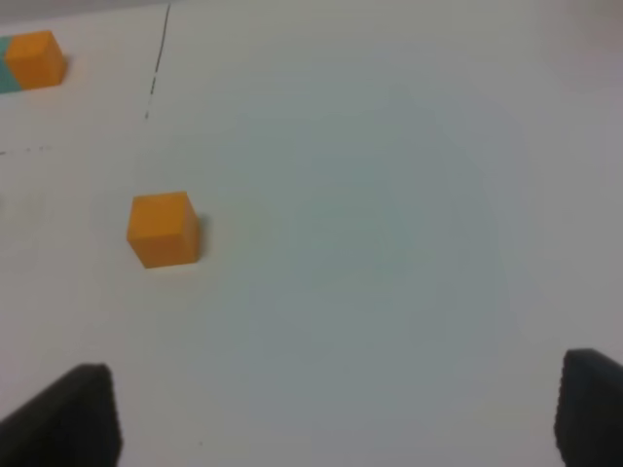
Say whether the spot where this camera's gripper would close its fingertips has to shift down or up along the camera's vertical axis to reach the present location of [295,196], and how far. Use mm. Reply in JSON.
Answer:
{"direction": "up", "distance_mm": 60}

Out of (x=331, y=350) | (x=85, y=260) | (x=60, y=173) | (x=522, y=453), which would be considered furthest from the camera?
(x=60, y=173)

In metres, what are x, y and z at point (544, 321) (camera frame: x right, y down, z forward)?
(0.148, 0.056, 0.382)

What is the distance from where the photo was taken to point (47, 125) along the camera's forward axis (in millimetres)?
536

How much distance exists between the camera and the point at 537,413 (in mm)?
346

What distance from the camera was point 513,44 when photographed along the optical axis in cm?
57.2

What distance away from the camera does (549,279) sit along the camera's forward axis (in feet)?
1.32

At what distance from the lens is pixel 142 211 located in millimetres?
415

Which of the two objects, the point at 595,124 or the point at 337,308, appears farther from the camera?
the point at 595,124

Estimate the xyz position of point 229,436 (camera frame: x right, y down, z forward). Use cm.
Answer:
(-4.9, 11.8, 34.8)

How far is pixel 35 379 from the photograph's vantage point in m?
0.38

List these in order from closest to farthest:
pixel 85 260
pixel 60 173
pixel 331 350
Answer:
1. pixel 331 350
2. pixel 85 260
3. pixel 60 173

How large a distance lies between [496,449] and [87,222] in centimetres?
33.1

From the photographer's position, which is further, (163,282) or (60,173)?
(60,173)

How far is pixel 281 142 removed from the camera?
505 mm

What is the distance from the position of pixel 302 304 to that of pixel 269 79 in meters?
0.25

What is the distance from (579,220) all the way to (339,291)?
7.22 inches

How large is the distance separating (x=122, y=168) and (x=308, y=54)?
0.21 m

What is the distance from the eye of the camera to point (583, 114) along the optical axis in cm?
50.3

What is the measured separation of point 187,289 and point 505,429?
0.22 meters

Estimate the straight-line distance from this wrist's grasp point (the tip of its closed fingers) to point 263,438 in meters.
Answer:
0.24

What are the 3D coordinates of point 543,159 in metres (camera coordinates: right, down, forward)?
(0.182, -0.060, 0.473)

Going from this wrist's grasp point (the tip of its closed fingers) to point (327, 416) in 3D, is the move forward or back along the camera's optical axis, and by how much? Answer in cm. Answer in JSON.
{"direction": "forward", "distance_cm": 23.1}

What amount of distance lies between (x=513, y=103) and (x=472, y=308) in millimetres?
217

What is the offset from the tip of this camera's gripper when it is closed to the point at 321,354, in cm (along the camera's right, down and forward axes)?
(0.3, 4.7, 25.7)

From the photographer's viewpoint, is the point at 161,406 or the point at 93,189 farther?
the point at 93,189

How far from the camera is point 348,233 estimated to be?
1.435 ft
